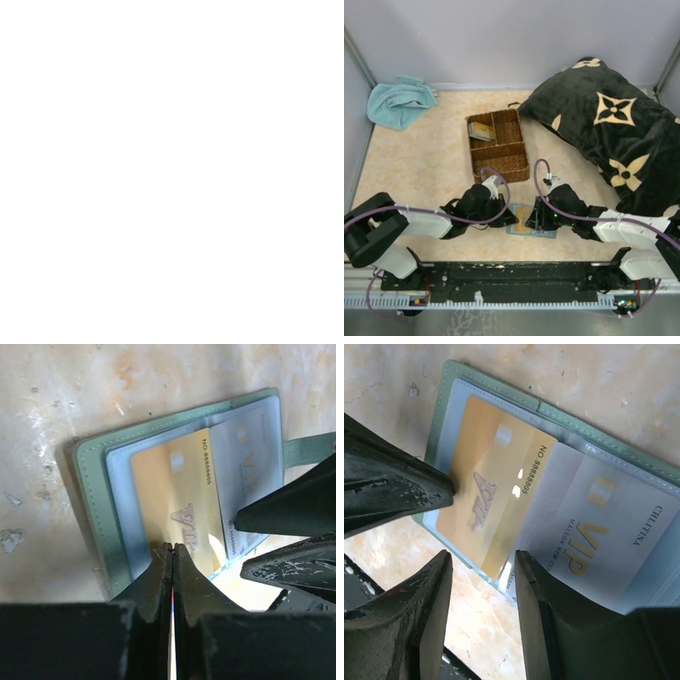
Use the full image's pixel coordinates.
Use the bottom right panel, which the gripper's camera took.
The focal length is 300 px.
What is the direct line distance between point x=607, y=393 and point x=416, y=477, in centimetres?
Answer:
It comes to 9.3 centimetres.
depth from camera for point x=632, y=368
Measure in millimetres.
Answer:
The depth is 118 millimetres.
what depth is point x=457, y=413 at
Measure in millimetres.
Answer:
Looks like 158 millimetres.
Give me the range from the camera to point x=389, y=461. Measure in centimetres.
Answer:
Looks like 14.1 centimetres.
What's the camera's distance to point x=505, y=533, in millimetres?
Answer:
The camera is 156 millimetres from point x=505, y=533.
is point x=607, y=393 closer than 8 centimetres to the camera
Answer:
Nope.
